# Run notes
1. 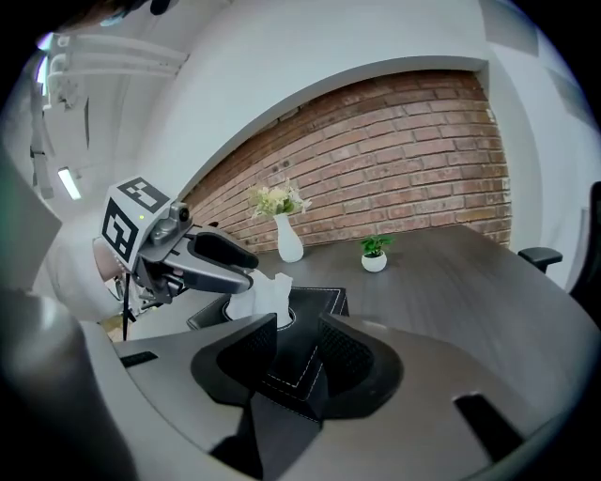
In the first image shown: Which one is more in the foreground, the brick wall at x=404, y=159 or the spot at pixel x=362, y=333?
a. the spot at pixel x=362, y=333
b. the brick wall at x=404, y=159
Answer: a. the spot at pixel x=362, y=333
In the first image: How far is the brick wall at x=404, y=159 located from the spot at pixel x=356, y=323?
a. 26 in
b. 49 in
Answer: a. 26 in
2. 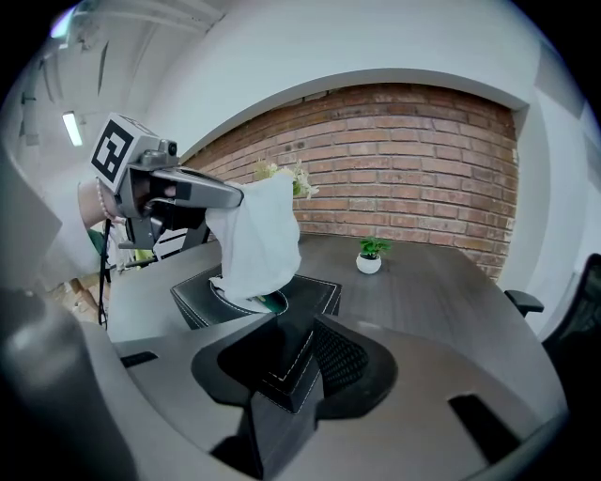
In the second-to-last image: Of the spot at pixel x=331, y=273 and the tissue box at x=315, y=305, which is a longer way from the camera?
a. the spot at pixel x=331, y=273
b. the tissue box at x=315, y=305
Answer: a. the spot at pixel x=331, y=273
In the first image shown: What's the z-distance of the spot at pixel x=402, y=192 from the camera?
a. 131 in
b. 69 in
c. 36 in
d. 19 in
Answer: d. 19 in
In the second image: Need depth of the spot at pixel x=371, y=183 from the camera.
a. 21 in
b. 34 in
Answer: a. 21 in
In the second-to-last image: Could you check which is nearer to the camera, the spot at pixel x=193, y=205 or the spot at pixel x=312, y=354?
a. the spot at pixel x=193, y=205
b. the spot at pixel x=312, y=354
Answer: b. the spot at pixel x=312, y=354
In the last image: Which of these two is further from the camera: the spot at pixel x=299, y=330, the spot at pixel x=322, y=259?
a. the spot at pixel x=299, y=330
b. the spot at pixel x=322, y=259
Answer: b. the spot at pixel x=322, y=259
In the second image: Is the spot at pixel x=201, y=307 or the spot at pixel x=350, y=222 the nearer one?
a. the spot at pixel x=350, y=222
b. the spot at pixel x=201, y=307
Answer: b. the spot at pixel x=201, y=307
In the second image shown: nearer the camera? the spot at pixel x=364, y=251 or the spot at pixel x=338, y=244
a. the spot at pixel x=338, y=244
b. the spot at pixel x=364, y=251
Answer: b. the spot at pixel x=364, y=251
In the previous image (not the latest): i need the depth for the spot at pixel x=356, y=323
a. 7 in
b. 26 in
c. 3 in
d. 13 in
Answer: c. 3 in
